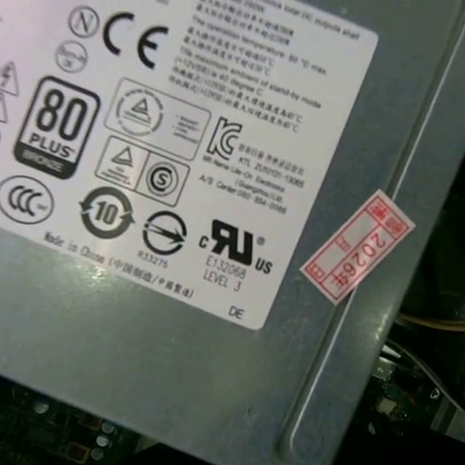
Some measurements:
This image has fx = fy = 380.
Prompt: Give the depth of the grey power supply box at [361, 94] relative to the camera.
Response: Approx. 5.0 centimetres.

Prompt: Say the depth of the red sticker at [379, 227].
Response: Approx. 5.1 centimetres.

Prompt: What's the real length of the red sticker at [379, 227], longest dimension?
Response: Approx. 1.5 centimetres.

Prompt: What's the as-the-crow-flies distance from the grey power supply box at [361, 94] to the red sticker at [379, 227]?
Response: Approx. 1.8 centimetres.

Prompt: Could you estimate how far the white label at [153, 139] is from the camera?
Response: Approx. 5.1 centimetres.

